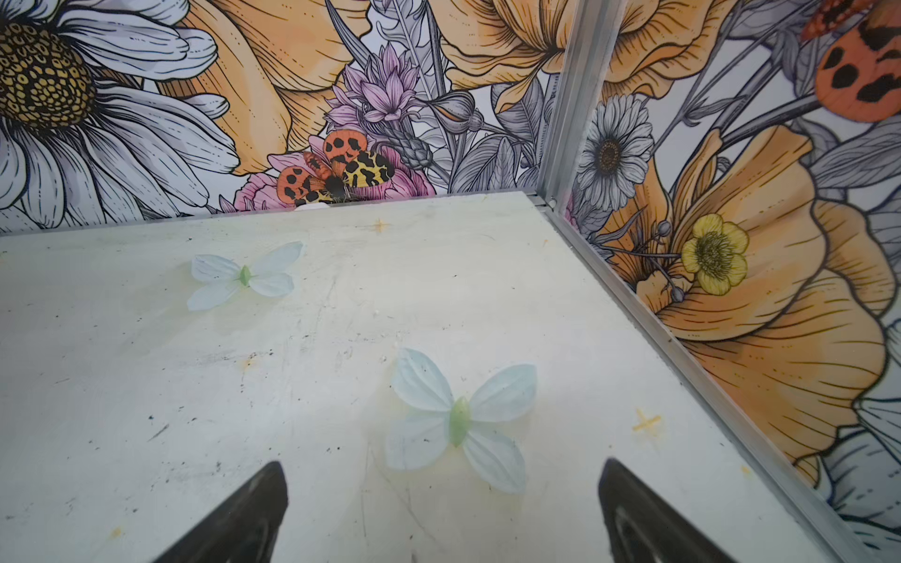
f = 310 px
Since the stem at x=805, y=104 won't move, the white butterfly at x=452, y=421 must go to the right in the image to meet it.
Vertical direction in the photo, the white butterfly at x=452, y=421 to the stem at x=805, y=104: up.
